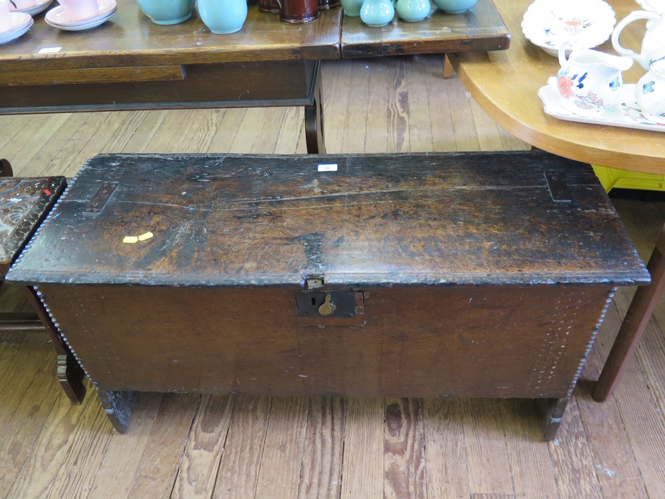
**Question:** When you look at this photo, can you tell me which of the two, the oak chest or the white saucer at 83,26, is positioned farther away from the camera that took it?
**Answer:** That would be the white saucer.

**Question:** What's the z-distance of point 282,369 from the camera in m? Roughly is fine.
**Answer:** The depth is 1.7 metres.

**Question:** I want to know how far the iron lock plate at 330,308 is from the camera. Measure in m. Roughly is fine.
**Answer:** It's about 1.5 metres away.

